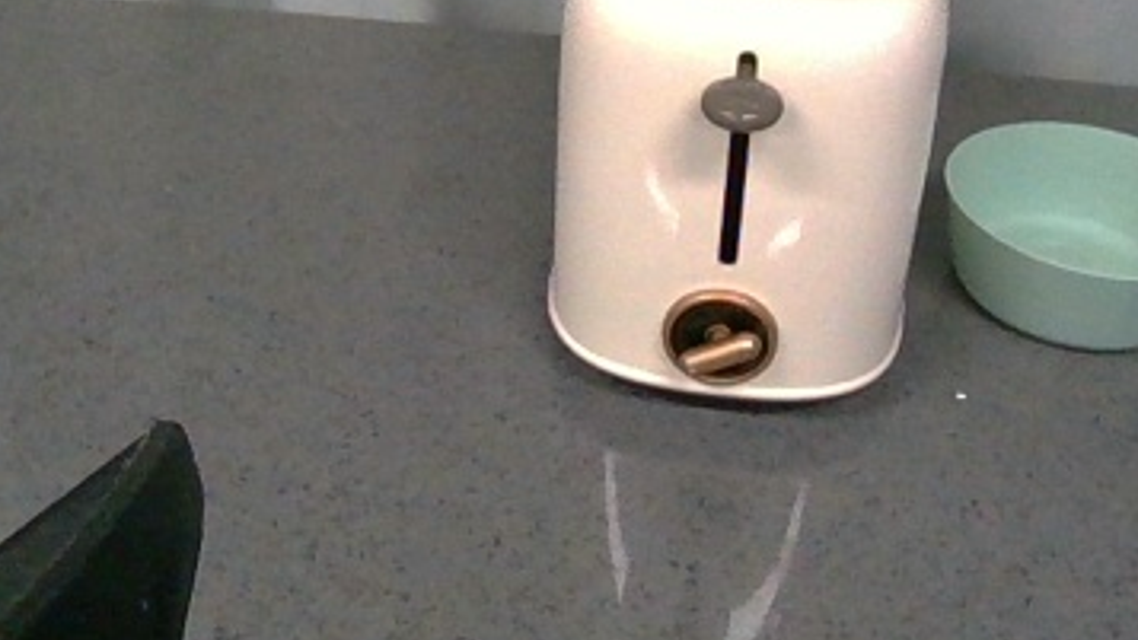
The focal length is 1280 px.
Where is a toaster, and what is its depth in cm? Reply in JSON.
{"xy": [750, 87], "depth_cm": 37.1}
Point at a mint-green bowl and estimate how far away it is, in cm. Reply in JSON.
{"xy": [1098, 237], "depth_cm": 56.5}
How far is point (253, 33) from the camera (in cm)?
75.1
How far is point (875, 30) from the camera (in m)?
0.379
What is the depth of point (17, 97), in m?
0.675
